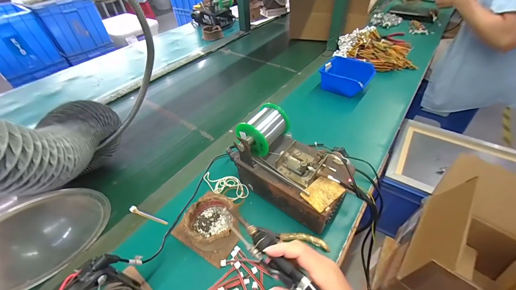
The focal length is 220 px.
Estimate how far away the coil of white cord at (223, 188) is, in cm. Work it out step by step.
Endpoints: (204, 175), (248, 195)
Physical size ≈ 9.9 cm
Size in the image = √((248 - 204)² + (195 - 175)²) = 48 px
Distance = focal length × physical size / size in the image = 220 × 9.9 / 48 = 45.4 cm
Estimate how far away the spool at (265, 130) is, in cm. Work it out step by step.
Endpoints: (250, 151), (287, 117)
Physical size ≈ 9.1 cm
Size in the image = √((287 - 250)² + (151 - 117)²) = 50 px
Distance = focal length × physical size / size in the image = 220 × 9.1 / 50 = 40.0 cm
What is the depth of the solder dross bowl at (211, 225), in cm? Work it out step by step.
Endpoints: (229, 199), (198, 247)
Physical size ≈ 9.7 cm
Size in the image = √((229 - 198)² + (247 - 199)²) = 57 px
Distance = focal length × physical size / size in the image = 220 × 9.7 / 57 = 37.4 cm
